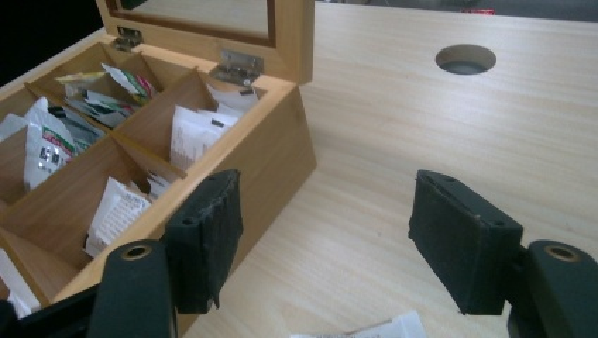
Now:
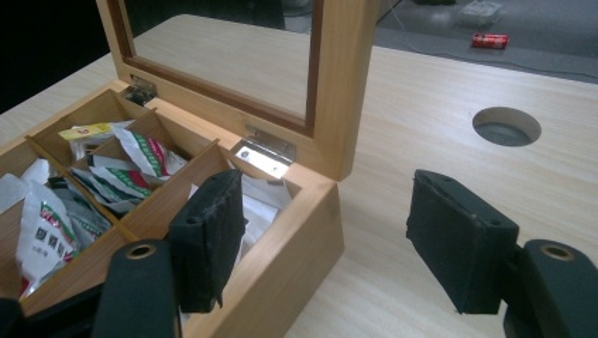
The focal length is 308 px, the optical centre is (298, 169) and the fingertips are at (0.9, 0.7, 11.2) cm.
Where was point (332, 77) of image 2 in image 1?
out of view
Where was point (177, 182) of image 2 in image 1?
[162, 101]
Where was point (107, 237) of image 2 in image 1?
[102, 143]
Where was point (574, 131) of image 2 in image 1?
[525, 58]
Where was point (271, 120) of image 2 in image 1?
[240, 40]
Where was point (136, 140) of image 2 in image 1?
[125, 75]
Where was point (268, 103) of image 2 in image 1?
[238, 28]
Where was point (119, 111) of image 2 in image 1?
[109, 61]
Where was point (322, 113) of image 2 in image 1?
[280, 22]
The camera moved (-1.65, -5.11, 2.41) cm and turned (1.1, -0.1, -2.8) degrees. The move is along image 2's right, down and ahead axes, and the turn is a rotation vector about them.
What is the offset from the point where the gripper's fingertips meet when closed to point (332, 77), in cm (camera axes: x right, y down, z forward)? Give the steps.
Match in image 1: out of view, so can't triangulate
Depth by eye ~ 13.0 cm
Right of the camera = (x - centre x) * depth / focal length = (332 - 298) * 13.0 / 308 = 1.4 cm
Down from the camera = (y - centre y) * depth / focal length = (77 - 169) * 13.0 / 308 = -3.9 cm
From the fingertips = (right, down, depth) - fingertips = (1.4, -3.9, 13.0) - (0.9, 0.7, 11.2) = (0.5, -4.6, 1.8) cm
Would closing now pinch that exact spot? no
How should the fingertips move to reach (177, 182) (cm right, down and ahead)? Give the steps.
Match in image 1: (162, 101)
Lens distortion: small
With the camera's turn undone = (162, 101) rotated by (-1.1, 0.1, 2.8) degrees = (167, 101)
Disparity in y = 101 - 182 = -81 px
Pixels from centre = 101 - 169 = -68 px
Depth = (focal length * move down - pixels from centre * move ahead) / disparity = (308 * (-5.11) - (-68) * 2.41) / (-81) = (-1573.88 - (-163.88)) / (-81) = -1410 / (-81) = 17.4 cm
Right of the camera = (x - centre x) * depth / focal length = (177 - 298) * 17.4 / 308 = -6.8 cm
Down from the camera = (y - centre y) * depth / focal length = (182 - 169) * 17.4 / 308 = 0.7 cm
From the fingertips = (right, down, depth) - fingertips = (-6.8, 0.7, 17.4) - (0.9, 0.7, 11.2) = (-7.7, 0.0, 6.2) cm
Would closing now pinch that exact spot? no
